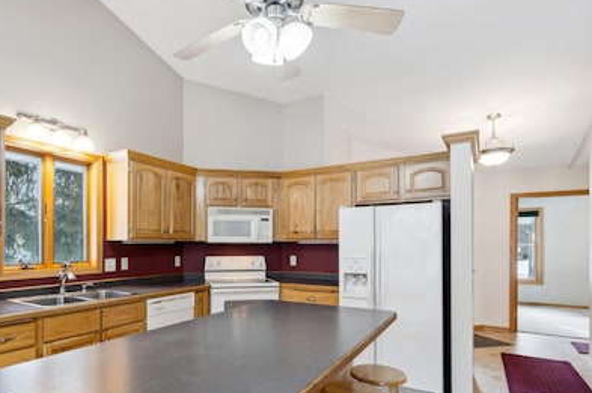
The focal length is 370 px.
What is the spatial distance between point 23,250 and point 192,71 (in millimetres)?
2648

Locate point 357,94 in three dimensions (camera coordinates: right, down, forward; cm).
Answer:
(61, -109, 448)

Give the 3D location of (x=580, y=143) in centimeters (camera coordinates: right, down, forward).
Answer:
(377, -64, 599)

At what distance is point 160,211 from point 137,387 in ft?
9.25

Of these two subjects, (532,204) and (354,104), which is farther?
(532,204)

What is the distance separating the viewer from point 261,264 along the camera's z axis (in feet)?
14.6

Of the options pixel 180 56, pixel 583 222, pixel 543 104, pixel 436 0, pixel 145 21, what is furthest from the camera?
pixel 583 222

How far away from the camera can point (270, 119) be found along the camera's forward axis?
492 cm

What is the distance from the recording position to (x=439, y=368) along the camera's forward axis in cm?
313

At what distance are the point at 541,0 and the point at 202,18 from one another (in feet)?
8.13

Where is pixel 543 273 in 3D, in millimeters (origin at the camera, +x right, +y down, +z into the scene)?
(5401, 1832, 9351)

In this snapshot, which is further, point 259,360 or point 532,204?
point 532,204

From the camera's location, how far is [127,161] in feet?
10.8

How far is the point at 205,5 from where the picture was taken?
3260 millimetres

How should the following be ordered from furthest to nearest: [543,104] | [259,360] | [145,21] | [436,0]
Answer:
[543,104] > [145,21] > [436,0] > [259,360]

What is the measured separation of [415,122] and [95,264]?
13.5ft

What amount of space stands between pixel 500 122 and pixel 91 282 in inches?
197

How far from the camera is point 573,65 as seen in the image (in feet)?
12.6

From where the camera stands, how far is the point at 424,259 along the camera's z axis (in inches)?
130

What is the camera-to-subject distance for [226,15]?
334 centimetres

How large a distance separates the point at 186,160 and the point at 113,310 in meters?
2.20

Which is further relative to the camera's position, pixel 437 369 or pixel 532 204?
pixel 532 204

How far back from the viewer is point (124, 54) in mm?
3674
